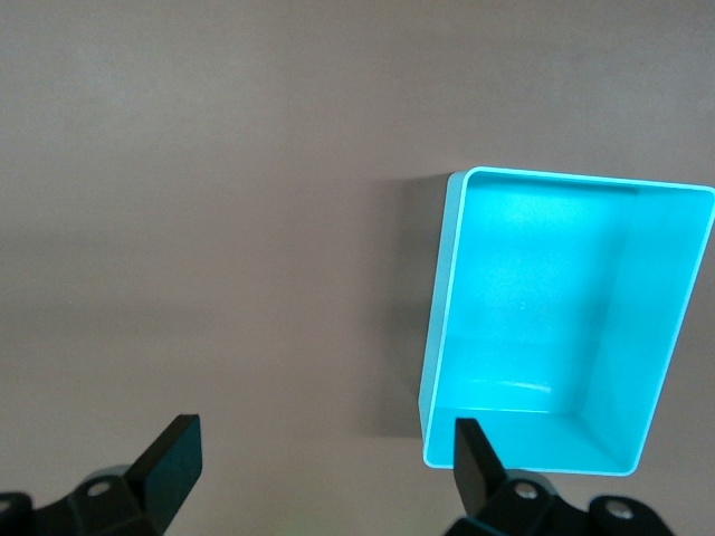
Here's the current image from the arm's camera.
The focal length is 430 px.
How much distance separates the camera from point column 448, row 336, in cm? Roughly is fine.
approximately 54 cm
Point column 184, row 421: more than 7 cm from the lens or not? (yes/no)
yes
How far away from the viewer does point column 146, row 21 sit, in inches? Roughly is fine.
approximately 17 in
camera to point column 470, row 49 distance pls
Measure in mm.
approximately 450 mm
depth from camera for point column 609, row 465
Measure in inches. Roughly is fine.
approximately 19 in
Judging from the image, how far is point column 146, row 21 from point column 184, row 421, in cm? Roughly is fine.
approximately 45 cm
